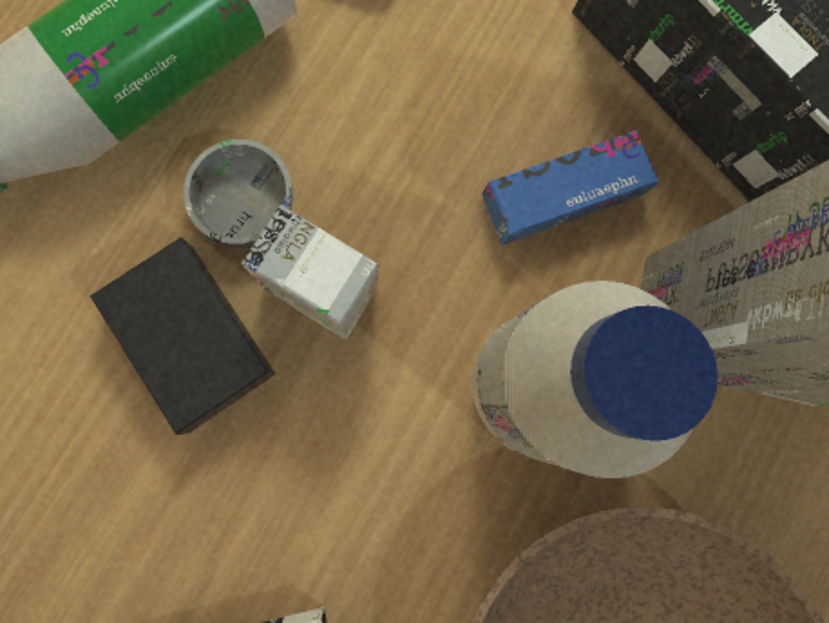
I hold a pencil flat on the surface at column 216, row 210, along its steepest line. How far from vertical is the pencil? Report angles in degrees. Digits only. 90
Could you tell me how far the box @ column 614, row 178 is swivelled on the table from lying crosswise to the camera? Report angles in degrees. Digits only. 20
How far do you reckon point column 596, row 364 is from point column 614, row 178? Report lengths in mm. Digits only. 125
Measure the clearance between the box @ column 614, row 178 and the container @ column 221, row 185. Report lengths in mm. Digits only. 70
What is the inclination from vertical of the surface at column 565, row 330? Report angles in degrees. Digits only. 30
